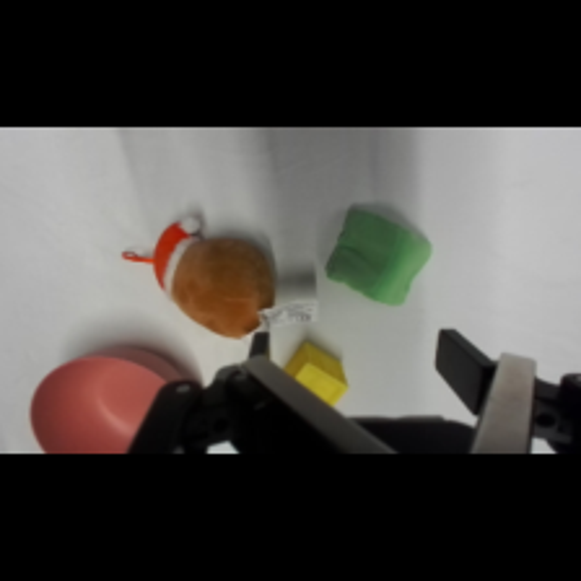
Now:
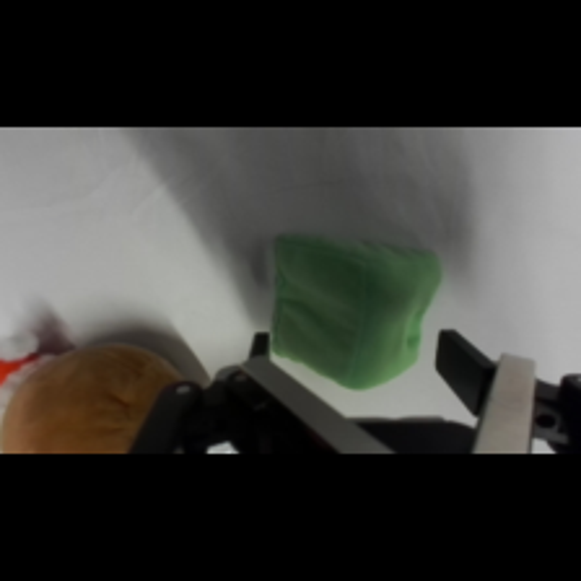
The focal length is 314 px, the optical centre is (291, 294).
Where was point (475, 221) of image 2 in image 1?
[446, 232]
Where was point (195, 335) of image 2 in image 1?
[280, 254]
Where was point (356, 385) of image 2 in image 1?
[370, 294]
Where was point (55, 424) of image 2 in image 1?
[223, 264]
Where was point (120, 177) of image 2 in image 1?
[276, 153]
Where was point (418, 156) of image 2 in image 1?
[427, 191]
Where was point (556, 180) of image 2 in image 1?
[487, 223]
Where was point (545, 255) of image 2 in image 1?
[475, 260]
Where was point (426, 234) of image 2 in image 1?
[421, 232]
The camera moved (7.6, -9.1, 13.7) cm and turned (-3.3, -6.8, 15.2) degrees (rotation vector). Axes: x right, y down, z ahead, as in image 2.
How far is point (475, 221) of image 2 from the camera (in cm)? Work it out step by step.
Same point in image 1: (446, 232)
Lens distortion: small
Without the rotation = (446, 232) rotated by (3.3, 6.8, -15.2) degrees = (472, 161)
Disparity in y = 161 − 221 = -60 px
Pixels from centre = 161 − 294 = -133 px
Depth = (focal length × move down − pixels from centre × move ahead) ÷ disparity = (314 × (-9.1) − (-133) × 13.7) ÷ (-60) = (-2857.4 − (-1822.1)) ÷ (-60) = -1035.3 ÷ (-60) = 17.3 cm
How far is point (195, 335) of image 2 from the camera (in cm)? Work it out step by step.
Same point in image 1: (280, 254)
Lens distortion: small
Without the rotation = (280, 254) rotated by (3.3, 6.8, -15.2) degrees = (304, 235)
Disparity in x = 304 − 195 = 109 px
Pixels from centre = 304 − 291 = 13 px
Depth = (focal length × move right − pixels from centre × move ahead) ÷ disparity = (314 × 7.6 − 13 × 13.7) ÷ 109 = (2386.4 − 178.1) ÷ 109 = 2208.3 ÷ 109 = 20.3 cm
